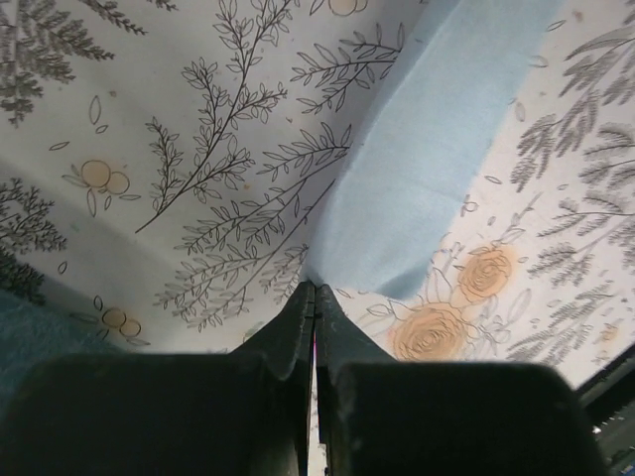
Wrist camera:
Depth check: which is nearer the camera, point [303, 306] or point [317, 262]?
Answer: Point [303, 306]
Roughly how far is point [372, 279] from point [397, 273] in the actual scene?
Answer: 12 mm
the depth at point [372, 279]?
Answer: 174 mm
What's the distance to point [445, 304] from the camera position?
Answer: 189 mm
